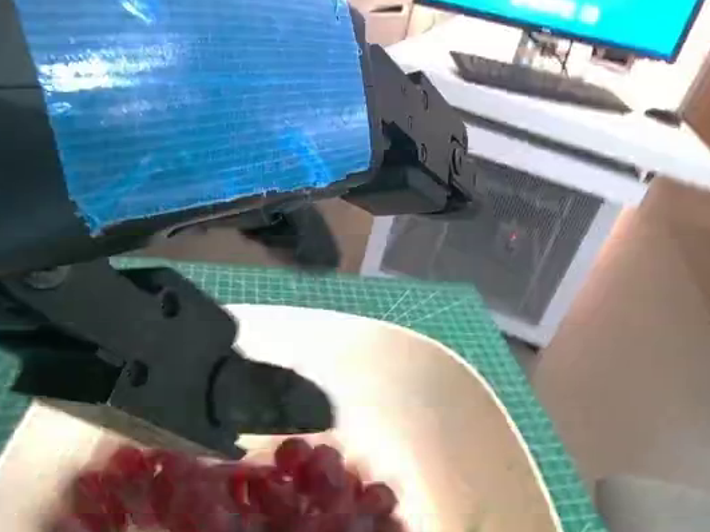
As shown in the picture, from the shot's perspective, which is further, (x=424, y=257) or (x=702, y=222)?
(x=702, y=222)

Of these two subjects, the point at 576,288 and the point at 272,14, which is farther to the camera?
the point at 576,288

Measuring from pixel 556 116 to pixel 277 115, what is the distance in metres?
1.121

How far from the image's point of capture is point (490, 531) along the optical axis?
252 millimetres

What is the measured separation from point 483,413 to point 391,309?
151 mm

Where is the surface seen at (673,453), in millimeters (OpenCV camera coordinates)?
(868, 513, 1370)

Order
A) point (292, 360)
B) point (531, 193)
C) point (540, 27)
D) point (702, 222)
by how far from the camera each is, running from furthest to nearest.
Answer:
point (702, 222)
point (531, 193)
point (540, 27)
point (292, 360)

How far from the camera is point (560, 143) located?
1.108 meters

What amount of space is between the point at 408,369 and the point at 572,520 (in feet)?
0.418

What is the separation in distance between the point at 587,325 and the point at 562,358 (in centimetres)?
27.1

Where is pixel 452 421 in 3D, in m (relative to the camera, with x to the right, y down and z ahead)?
(0.057, 0.091, 0.303)

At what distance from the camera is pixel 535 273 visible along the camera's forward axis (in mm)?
1582

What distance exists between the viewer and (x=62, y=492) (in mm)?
216

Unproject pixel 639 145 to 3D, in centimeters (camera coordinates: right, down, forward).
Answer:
(57.2, -24.3, 103.0)

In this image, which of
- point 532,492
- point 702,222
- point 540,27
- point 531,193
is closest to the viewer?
point 532,492

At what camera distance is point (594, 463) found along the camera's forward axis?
50.74 inches

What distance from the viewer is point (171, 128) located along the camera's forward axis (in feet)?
0.182

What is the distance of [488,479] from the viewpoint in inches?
10.52

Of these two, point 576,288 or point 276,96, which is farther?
point 576,288

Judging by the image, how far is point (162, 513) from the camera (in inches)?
8.86

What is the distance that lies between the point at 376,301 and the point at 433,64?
924 mm

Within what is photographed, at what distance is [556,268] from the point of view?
153.8 cm

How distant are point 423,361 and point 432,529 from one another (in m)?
0.094
